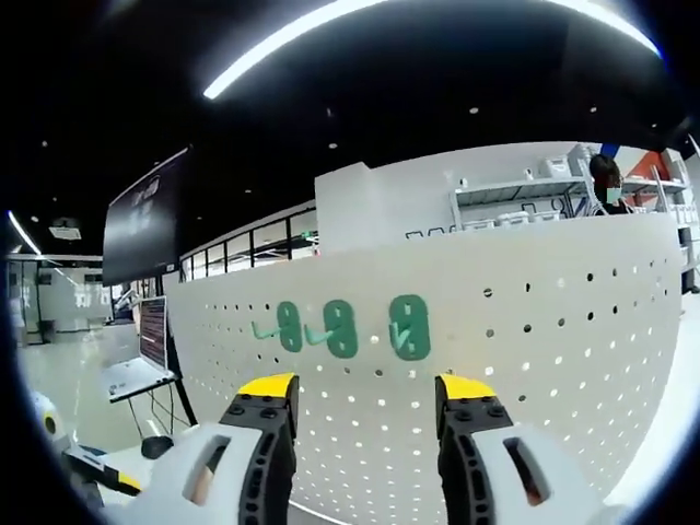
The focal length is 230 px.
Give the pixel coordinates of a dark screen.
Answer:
(143, 230)

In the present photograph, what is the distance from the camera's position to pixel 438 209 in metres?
2.51

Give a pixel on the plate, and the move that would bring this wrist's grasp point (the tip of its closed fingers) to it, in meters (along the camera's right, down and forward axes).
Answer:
[547, 328], offset (0.106, -0.017, -0.018)

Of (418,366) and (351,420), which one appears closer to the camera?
(418,366)

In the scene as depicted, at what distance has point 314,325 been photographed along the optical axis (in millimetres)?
177

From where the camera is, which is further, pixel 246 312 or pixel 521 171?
pixel 521 171

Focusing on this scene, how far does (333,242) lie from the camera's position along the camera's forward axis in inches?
111.33

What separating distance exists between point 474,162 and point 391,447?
9.503 ft

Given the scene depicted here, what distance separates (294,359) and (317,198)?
2.99 metres

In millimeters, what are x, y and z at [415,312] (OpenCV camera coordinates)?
(33, 28, 145)

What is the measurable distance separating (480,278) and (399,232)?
2612mm

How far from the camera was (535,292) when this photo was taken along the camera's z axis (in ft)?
0.37

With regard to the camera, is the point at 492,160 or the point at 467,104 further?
the point at 492,160

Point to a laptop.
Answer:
(137, 377)

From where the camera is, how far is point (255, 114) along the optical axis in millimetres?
1789

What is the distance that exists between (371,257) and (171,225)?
509.8 cm

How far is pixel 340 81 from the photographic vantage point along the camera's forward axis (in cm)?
157.8

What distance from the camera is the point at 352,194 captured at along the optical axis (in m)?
2.77

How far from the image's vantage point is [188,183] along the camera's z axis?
2511 mm

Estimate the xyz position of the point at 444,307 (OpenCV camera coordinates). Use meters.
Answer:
(0.051, 0.024, 0.138)
